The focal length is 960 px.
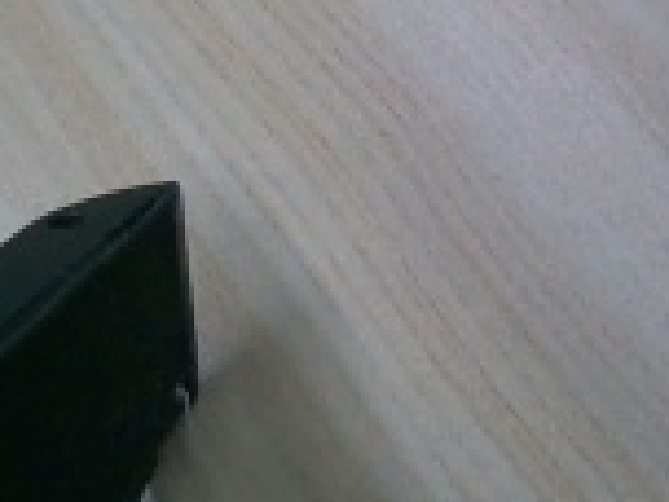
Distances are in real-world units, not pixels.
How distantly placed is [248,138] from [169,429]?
3.5 centimetres

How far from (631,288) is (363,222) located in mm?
31

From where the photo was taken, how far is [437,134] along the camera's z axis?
11.2 cm

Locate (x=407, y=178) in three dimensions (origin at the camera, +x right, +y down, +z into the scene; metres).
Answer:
(0.009, -0.008, 0.111)

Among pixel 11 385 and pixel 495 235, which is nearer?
pixel 11 385

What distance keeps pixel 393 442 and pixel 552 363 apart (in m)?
0.018

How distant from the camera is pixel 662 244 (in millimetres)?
101

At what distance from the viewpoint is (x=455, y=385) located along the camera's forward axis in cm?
10.1

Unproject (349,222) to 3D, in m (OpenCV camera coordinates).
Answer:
(0.002, -0.003, 0.110)

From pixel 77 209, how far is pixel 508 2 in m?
0.058

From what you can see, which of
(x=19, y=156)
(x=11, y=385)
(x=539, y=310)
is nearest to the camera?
(x=11, y=385)

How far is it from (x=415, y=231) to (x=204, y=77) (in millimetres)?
34

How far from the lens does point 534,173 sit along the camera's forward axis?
108 mm

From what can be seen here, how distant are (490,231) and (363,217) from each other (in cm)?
1.5

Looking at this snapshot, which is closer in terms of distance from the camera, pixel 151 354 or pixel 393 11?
pixel 151 354

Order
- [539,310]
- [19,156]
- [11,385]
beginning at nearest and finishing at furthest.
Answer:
[11,385]
[539,310]
[19,156]

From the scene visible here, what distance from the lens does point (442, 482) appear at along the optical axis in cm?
9.8

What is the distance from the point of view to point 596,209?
0.105 meters

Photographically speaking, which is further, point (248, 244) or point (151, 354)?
point (248, 244)

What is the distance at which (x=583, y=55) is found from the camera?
11.2cm

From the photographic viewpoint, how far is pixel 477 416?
3.92 inches

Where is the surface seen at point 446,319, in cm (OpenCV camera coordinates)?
(1.2, 0.7, 10.4)

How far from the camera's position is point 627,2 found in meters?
0.113
